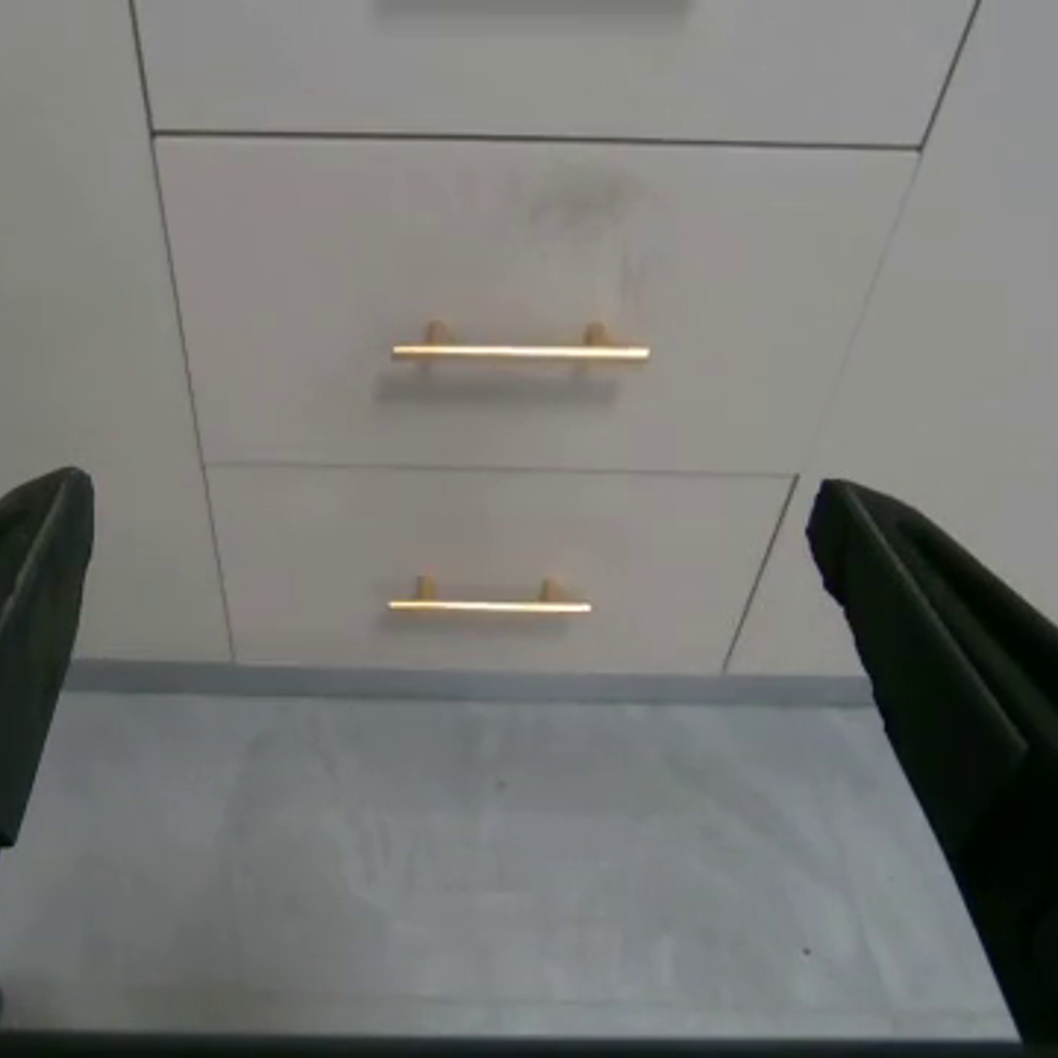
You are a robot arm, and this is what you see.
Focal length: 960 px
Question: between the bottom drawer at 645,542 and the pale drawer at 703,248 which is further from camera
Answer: the bottom drawer

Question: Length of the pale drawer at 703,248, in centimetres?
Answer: I'd put the pale drawer at 703,248 at 42.7 cm.

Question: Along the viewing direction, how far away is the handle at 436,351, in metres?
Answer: It's roughly 0.606 m from the lens.

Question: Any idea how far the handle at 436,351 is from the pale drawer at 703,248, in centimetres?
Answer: About 17.2 cm apart.

